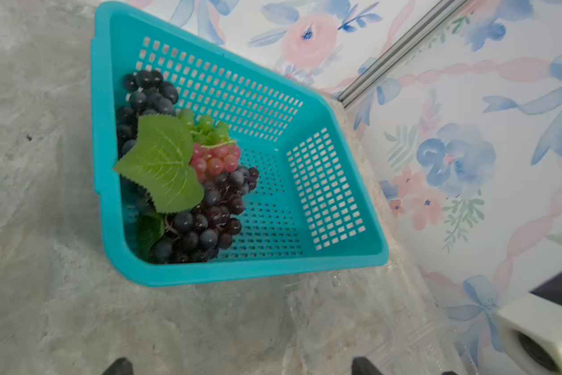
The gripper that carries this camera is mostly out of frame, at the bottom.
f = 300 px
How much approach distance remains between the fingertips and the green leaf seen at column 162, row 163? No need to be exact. about 6 in
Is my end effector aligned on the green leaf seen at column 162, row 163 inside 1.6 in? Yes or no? no
